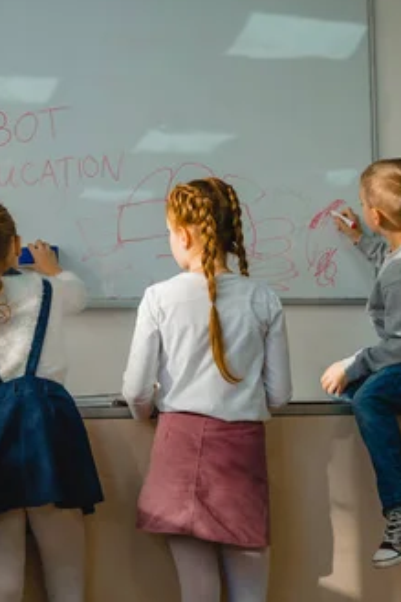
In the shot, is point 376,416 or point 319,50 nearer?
point 376,416

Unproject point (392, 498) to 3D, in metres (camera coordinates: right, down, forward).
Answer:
(0.42, 0.43, 2.75)

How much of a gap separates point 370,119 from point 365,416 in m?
1.23

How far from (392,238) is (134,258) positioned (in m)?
0.85

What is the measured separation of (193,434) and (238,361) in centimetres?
18

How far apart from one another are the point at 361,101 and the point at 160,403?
1.46 metres

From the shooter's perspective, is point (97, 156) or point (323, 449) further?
point (97, 156)

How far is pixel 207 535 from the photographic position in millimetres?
2520

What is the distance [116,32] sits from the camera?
3.59m

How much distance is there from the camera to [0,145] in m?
3.48

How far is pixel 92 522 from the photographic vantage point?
274 centimetres

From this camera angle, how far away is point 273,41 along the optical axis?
3.70 m

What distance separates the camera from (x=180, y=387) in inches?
103

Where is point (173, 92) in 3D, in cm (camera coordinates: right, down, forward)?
(-8, -60, 361)

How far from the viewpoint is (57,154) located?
3.51m

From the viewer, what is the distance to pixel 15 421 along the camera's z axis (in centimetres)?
253

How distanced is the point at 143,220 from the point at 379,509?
1.13 meters

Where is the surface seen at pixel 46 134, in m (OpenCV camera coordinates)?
(-0.43, -0.47, 3.51)

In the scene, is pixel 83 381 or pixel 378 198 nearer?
pixel 378 198

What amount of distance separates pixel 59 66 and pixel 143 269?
0.63 metres

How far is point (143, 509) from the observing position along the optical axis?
8.59ft
